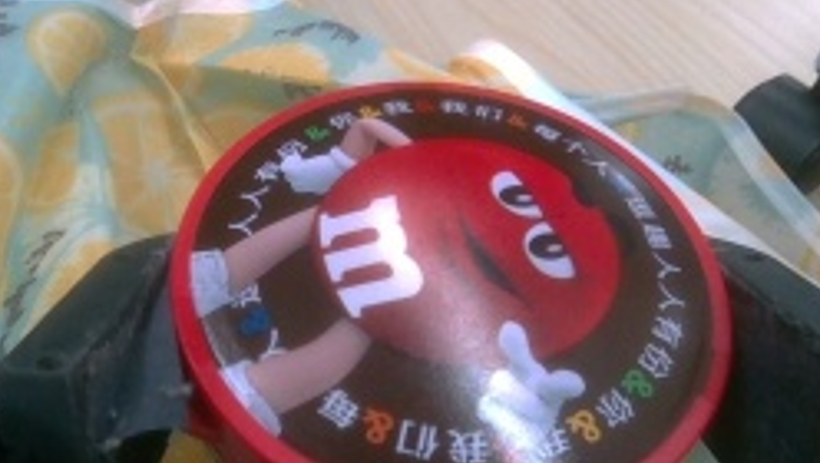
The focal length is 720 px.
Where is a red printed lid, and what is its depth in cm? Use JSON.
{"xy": [454, 319], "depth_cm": 7.5}
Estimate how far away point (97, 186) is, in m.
0.159
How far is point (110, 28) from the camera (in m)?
0.190
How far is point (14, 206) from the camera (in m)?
0.145
